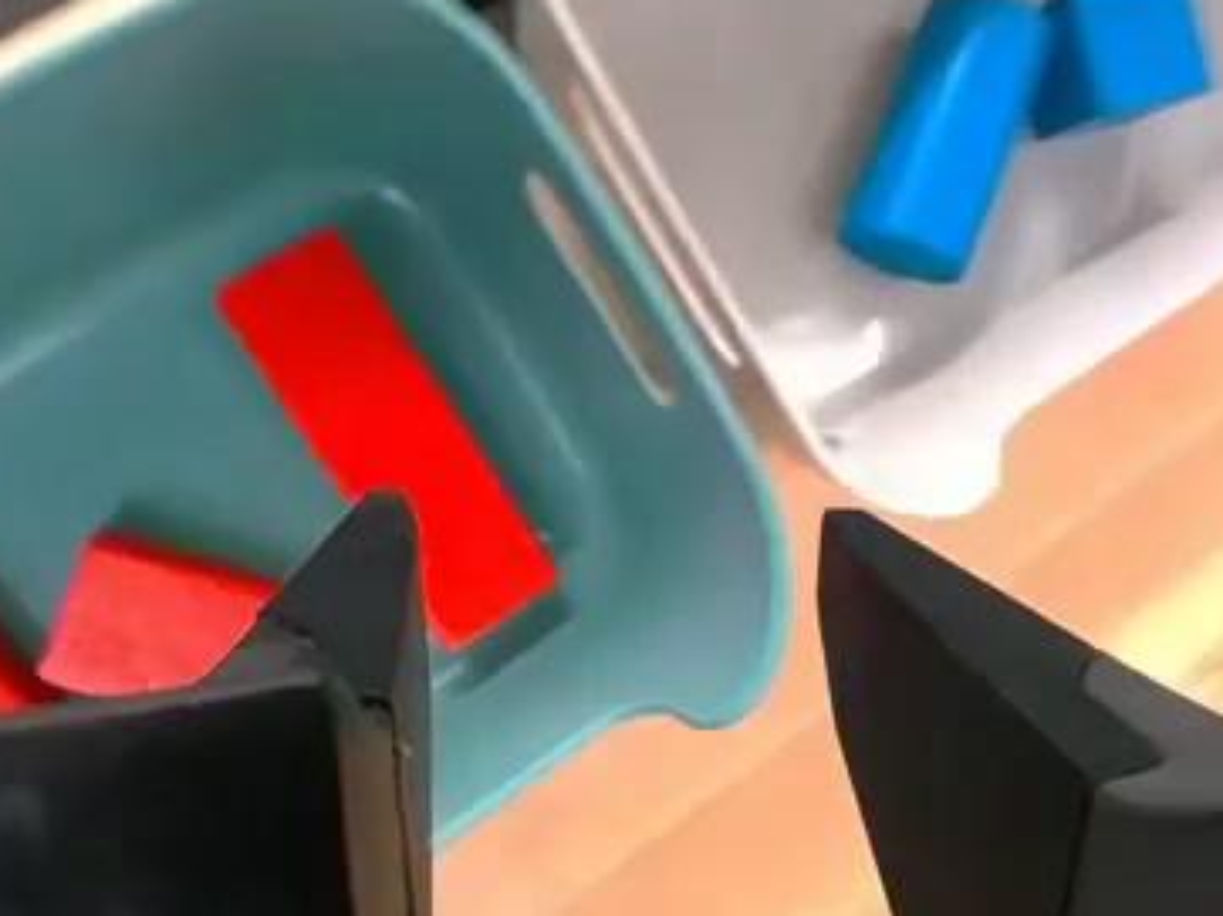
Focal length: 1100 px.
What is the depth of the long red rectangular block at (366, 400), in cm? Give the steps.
Real size: about 8.9 cm
Edges: (274, 261), (508, 613)
Size in the image = sqrt((508 - 274)^2 + (613 - 261)^2) = 423 px
Distance from the camera = focal length * real size / size in the image = 1100 * 8.9 / 423 = 23.1 cm
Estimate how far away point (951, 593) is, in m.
0.083
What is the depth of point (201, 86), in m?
0.195
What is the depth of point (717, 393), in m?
0.177
